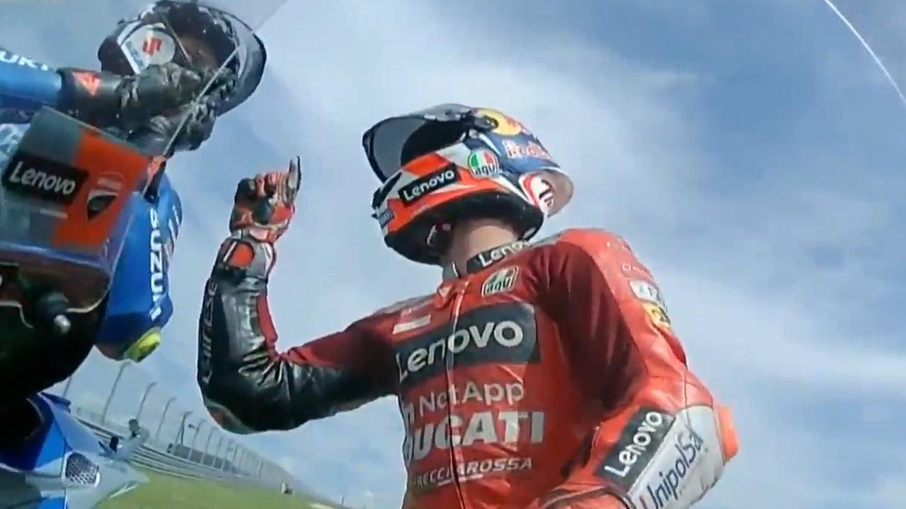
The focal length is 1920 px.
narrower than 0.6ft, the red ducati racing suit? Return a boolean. false
